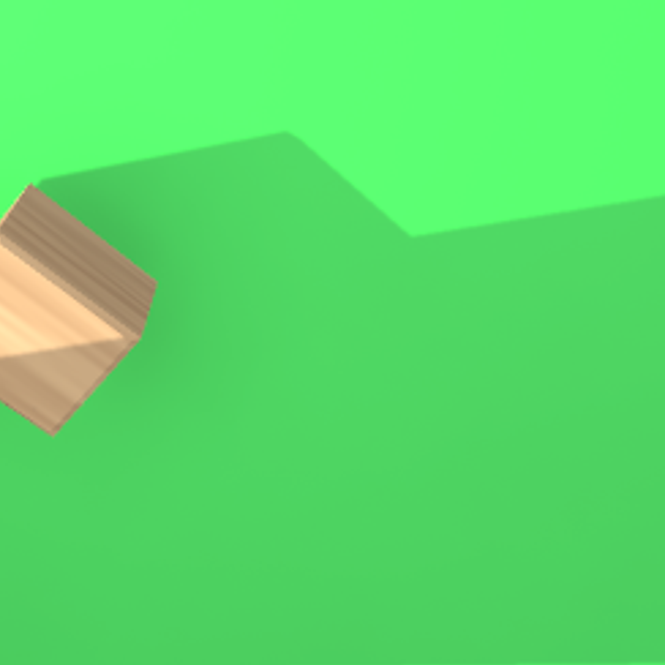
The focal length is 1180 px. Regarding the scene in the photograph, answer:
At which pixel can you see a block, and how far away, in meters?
(39,312), 0.237 meters

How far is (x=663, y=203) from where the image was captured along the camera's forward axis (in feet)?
0.87

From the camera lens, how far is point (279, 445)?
0.29 meters

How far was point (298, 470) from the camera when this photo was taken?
11.47 inches

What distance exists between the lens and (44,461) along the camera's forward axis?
0.949ft

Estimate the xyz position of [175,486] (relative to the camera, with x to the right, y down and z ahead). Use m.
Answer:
(-0.039, 0.039, 0.293)

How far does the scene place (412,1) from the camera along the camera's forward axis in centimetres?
24.6

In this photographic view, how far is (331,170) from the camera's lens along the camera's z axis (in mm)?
260

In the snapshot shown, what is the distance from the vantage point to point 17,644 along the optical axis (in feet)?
1.03

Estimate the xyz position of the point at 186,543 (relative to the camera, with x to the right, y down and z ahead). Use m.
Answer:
(-0.038, 0.055, 0.300)

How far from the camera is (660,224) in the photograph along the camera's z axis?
0.27m
